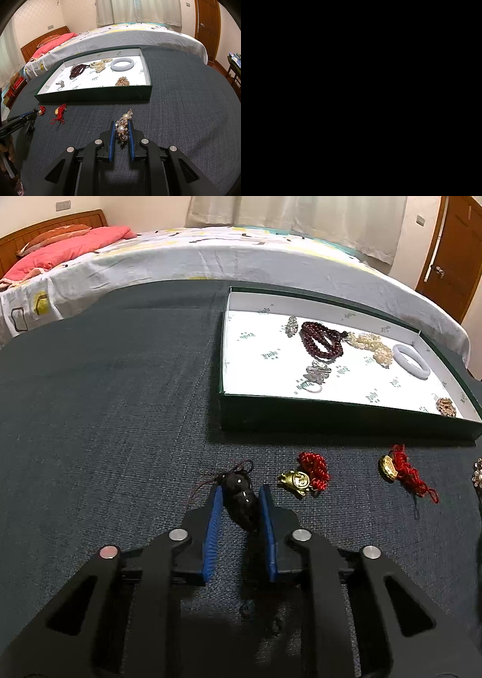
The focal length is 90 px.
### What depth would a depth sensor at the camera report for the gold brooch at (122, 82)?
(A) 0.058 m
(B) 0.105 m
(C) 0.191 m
(C)

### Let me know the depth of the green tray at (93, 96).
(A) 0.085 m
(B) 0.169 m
(B)

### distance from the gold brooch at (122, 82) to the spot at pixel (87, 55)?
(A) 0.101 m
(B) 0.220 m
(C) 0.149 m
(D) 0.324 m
(B)

